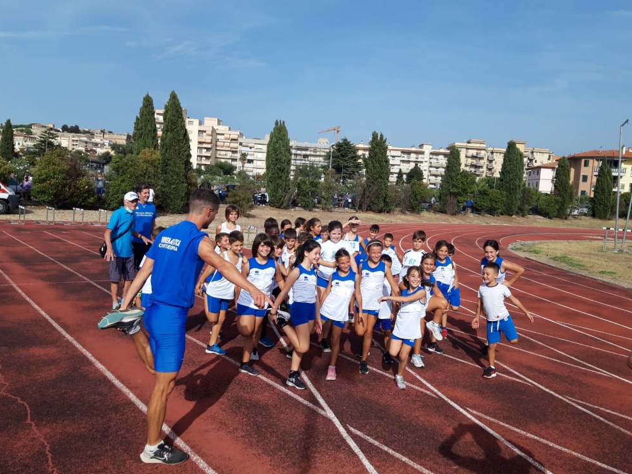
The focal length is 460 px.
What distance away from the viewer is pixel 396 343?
18.2 feet

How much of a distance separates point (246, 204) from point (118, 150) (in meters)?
54.9

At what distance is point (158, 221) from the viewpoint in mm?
22455

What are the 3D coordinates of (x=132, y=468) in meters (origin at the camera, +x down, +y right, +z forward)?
(1.75, -1.39, 3.49)

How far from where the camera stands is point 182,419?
424 cm

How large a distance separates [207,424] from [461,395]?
2878 mm

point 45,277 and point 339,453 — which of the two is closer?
point 339,453

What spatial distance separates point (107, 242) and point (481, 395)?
17.5ft

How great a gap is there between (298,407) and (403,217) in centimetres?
3432

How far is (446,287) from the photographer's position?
23.2 feet

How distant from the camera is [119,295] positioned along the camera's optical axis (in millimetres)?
8545

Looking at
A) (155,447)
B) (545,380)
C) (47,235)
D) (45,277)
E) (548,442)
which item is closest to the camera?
(155,447)

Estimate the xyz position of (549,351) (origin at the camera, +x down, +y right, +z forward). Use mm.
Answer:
(1808, 3667, 7255)

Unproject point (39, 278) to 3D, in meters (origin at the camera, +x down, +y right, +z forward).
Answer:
(0.87, -5.74, 9.60)

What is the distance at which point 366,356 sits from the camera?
18.9 ft

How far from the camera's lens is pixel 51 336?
6.24 m

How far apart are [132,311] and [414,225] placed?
31.2 m

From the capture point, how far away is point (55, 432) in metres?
3.90

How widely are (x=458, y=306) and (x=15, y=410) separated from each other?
5.87 metres

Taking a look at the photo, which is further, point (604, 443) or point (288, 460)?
point (604, 443)

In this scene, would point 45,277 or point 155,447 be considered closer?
point 155,447

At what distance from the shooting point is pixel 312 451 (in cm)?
387

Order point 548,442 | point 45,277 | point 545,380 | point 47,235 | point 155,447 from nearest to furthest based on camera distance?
point 155,447, point 548,442, point 545,380, point 45,277, point 47,235
